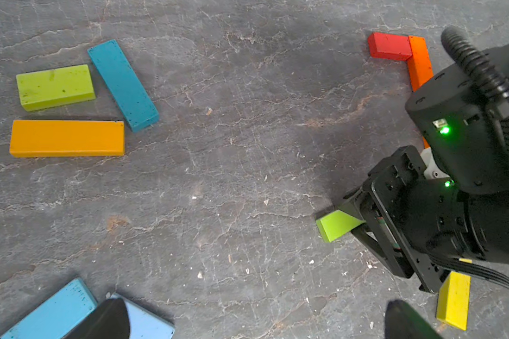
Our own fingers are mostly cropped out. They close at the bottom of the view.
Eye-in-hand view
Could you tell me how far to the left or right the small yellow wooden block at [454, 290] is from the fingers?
Right 23.0 cm.

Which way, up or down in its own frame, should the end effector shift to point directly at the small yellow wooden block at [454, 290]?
Down.

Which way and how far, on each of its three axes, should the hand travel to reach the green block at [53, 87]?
Left 18.5 cm, up 0.1 cm, forward 21.5 cm.

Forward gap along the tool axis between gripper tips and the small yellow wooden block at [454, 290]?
18.1 cm.

